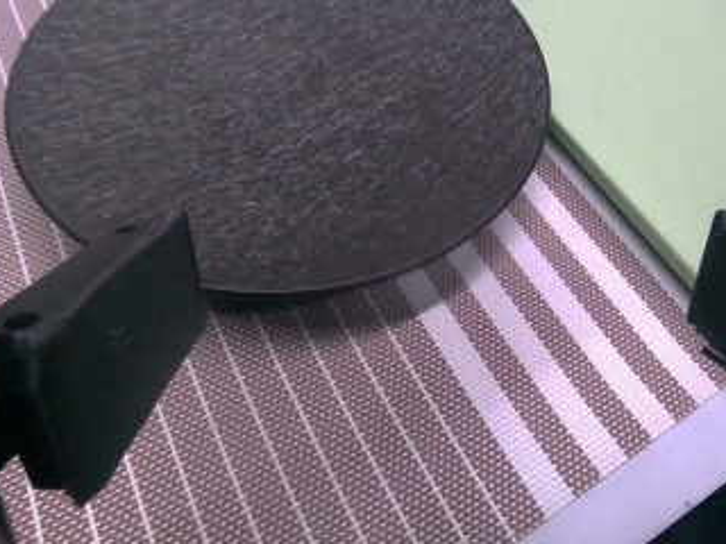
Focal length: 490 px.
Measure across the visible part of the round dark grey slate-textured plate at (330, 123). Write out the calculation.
Real span ≈ 18.6 cm
Opposite edges: (12, 147), (538, 147)
Apparent span = 538 - 12 = 526 px
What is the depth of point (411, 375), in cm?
16.4
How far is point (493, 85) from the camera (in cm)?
20.5
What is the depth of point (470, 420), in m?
0.159
